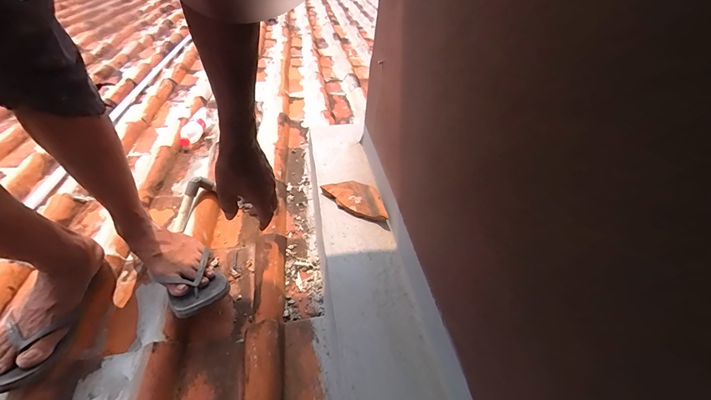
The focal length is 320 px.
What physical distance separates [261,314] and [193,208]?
375mm

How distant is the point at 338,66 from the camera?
185.2 cm

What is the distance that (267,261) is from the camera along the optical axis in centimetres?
70.5

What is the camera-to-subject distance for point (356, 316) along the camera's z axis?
0.55 metres

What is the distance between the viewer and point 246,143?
463 millimetres

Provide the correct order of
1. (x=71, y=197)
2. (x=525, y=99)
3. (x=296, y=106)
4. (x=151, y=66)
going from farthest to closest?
(x=151, y=66), (x=296, y=106), (x=71, y=197), (x=525, y=99)

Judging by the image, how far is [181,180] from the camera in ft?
3.29

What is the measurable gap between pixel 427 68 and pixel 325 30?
2.47m

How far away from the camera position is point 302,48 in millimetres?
2174

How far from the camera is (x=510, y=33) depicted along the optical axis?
0.22m

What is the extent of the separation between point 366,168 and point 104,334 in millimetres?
688

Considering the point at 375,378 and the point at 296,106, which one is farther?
the point at 296,106

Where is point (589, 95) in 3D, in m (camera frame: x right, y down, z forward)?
(0.140, -0.063, 0.191)

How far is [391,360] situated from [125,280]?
610 millimetres

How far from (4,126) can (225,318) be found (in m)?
1.36

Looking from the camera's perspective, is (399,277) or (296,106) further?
(296,106)

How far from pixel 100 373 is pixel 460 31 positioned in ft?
2.50

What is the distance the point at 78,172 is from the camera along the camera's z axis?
55.6 centimetres

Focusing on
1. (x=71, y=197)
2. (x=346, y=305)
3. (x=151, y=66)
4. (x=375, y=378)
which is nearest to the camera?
(x=375, y=378)

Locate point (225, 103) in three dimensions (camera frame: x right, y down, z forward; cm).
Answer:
(-17.7, -13.2, 43.5)

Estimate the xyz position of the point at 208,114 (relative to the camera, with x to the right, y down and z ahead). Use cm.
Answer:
(-58.8, -34.0, 126.9)

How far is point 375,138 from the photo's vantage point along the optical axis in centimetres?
79.1

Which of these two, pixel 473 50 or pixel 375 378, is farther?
pixel 375 378
